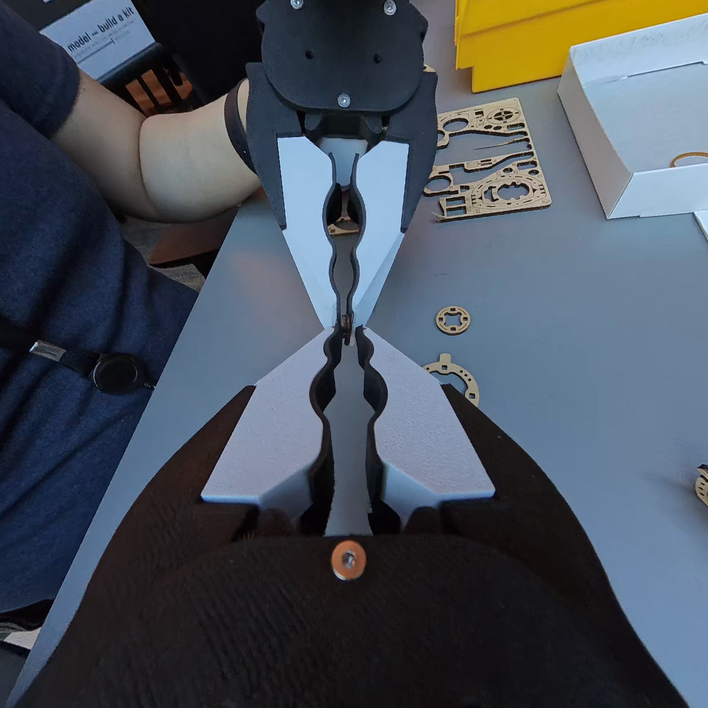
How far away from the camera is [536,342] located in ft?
0.59

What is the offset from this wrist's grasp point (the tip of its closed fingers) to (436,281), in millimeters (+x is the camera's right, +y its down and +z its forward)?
(62, -41, 67)

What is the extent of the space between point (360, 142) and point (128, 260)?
9.43 inches

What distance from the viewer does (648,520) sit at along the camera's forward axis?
0.430 ft

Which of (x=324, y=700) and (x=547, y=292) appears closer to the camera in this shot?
(x=324, y=700)

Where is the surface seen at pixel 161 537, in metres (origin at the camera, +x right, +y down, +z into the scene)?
(-0.037, 0.035, 0.057)

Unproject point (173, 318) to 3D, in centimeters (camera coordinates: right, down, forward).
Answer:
(-17.1, -3.4, 28.3)

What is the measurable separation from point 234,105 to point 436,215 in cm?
17.9

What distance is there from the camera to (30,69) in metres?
0.23

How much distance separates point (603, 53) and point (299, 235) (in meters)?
0.34

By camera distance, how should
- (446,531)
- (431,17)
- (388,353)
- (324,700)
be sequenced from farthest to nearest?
(431,17)
(388,353)
(446,531)
(324,700)

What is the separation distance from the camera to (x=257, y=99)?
136 mm

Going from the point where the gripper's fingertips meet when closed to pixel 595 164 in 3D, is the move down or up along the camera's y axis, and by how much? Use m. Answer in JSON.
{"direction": "up", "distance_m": 0.127}

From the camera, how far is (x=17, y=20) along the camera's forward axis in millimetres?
225

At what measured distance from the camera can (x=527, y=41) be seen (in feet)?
0.92

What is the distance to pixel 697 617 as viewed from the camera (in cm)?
11.5

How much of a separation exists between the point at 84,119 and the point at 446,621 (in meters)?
0.42

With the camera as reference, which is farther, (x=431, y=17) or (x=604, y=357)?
(x=431, y=17)

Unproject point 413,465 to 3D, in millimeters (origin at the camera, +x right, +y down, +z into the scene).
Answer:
(14, 26, 70)

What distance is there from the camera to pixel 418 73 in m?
0.14

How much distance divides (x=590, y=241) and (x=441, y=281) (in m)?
0.10

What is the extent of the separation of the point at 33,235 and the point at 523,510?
1.004ft

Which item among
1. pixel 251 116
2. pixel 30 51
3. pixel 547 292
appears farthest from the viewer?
pixel 30 51

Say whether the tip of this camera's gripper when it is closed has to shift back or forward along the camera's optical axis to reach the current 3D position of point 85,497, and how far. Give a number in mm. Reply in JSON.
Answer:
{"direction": "forward", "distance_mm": 65}

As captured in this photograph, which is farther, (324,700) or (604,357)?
(604,357)

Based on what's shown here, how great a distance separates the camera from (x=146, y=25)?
526 mm

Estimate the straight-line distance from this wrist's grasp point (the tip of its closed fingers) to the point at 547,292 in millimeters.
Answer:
137
